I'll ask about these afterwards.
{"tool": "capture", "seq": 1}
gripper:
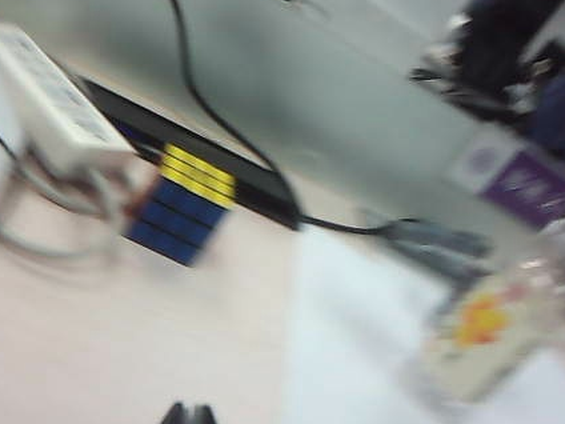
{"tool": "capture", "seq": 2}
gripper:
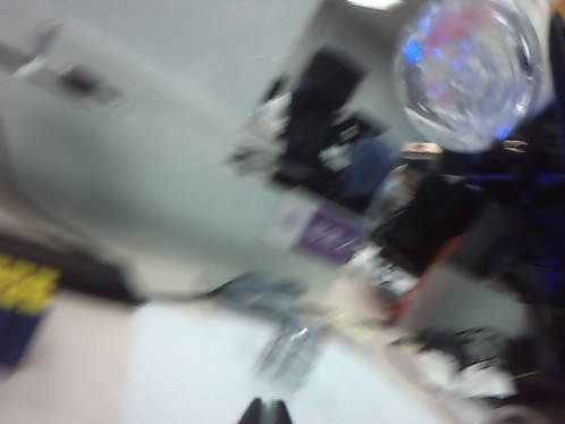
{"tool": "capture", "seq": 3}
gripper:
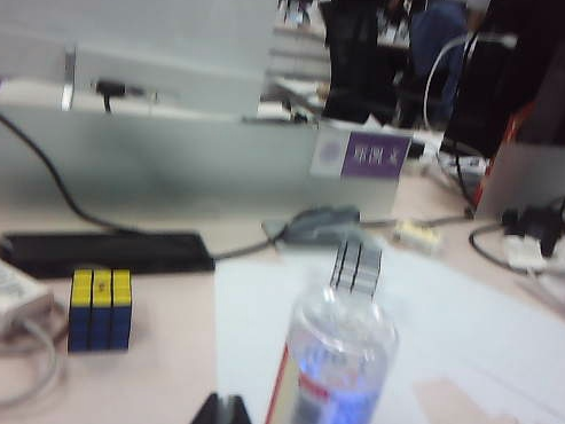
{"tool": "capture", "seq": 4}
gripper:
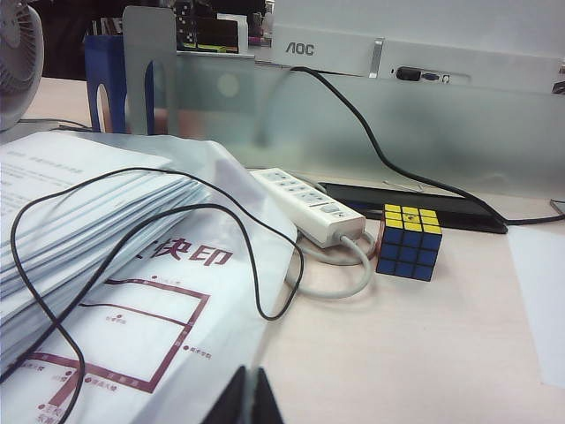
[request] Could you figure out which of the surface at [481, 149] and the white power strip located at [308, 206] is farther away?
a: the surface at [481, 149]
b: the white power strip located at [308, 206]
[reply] a
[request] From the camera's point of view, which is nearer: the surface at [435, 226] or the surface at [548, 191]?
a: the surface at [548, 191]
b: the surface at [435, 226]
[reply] b
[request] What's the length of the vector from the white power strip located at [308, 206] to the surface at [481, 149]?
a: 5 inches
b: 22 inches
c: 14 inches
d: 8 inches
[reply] c
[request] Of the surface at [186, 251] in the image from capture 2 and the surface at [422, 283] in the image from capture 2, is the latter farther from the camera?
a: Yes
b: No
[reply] a
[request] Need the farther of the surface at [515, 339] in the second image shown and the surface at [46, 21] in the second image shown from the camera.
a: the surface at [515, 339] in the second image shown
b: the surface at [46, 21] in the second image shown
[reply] a
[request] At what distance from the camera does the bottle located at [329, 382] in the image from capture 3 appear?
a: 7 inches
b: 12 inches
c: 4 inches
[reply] b
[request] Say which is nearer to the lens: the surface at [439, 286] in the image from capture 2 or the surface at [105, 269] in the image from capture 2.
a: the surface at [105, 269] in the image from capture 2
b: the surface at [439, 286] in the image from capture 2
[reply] a
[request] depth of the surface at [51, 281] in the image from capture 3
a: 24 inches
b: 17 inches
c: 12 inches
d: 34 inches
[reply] a
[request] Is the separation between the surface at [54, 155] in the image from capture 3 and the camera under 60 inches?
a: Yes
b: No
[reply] a
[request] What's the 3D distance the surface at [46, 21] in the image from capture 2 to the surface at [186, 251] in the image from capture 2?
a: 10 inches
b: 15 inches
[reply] b
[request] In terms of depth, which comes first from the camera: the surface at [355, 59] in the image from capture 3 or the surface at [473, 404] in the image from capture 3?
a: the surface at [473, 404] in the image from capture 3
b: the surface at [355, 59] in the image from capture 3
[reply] a
